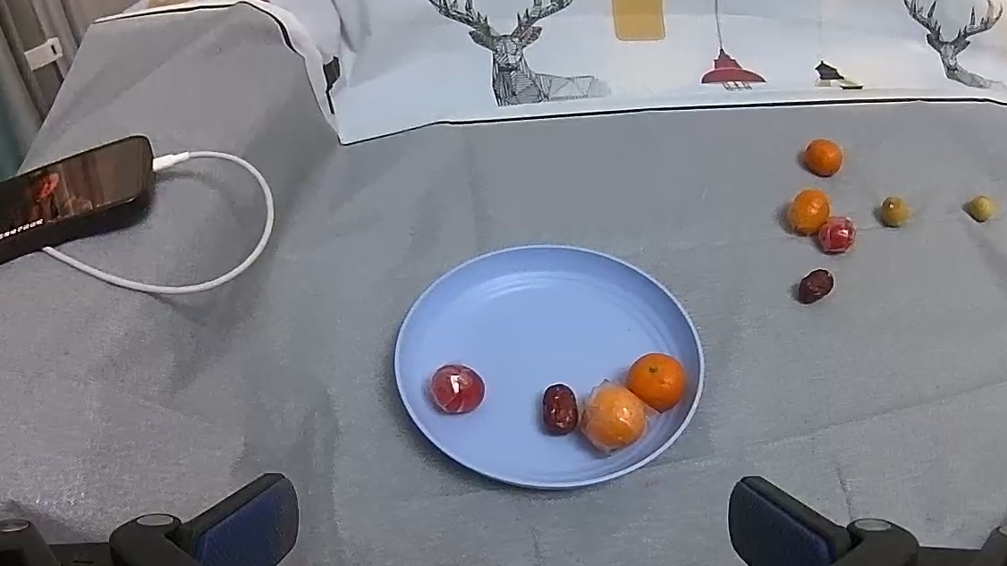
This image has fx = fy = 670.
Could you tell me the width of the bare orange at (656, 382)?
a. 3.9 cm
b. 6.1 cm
a
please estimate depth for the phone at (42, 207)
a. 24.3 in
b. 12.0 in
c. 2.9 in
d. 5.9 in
b
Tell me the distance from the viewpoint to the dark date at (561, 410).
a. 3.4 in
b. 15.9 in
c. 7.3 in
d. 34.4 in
b
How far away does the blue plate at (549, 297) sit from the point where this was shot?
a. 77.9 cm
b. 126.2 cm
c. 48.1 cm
c
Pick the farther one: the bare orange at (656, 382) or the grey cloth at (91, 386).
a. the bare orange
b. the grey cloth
a
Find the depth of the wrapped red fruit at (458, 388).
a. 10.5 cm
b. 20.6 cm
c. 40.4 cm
c
